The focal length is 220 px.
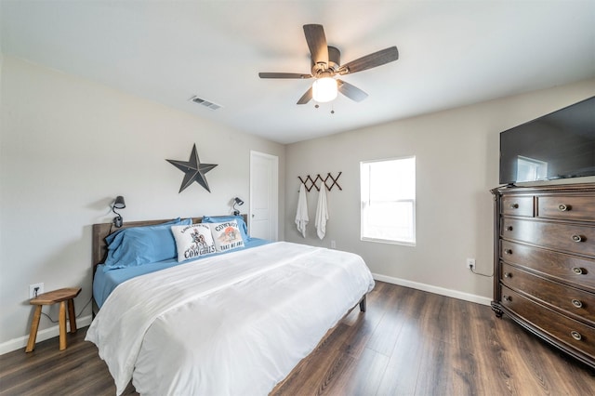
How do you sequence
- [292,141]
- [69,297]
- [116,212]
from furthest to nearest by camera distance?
[292,141] > [116,212] > [69,297]

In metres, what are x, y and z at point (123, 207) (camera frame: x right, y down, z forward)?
(-1.93, 0.11, 2.39)

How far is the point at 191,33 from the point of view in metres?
1.58

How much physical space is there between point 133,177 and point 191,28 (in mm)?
1784

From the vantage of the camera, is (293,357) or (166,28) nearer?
(293,357)

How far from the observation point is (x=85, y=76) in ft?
6.99

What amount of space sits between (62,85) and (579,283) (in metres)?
4.66

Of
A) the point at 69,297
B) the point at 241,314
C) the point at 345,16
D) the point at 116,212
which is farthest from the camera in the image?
the point at 116,212

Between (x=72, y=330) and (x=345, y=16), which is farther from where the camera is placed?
(x=72, y=330)

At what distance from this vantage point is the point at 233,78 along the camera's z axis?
2146mm

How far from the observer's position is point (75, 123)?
2.13 m

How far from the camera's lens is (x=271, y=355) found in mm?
1143

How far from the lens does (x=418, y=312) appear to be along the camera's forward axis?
2412 mm

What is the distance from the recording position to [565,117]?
1.76 metres

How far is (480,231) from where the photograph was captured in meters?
2.64

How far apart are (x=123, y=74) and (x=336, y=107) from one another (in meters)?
2.31

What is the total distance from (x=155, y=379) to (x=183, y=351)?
213 mm

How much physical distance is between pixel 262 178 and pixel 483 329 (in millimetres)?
3693

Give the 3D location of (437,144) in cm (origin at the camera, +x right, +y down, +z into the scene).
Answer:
(190, -73, 293)

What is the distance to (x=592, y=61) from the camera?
6.17 feet

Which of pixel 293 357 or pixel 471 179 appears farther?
pixel 471 179

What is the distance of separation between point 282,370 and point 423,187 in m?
2.85

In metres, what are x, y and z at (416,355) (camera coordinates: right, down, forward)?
(0.96, 1.27, 1.74)
